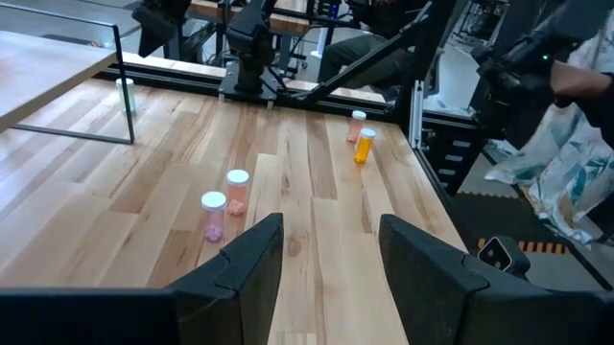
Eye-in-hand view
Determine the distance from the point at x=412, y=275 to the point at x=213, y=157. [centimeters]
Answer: 47.2 cm
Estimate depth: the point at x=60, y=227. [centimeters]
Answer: 35.2 cm
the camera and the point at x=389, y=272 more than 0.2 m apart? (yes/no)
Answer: no
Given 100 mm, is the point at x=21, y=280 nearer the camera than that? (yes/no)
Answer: no
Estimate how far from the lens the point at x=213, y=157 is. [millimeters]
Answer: 512 mm
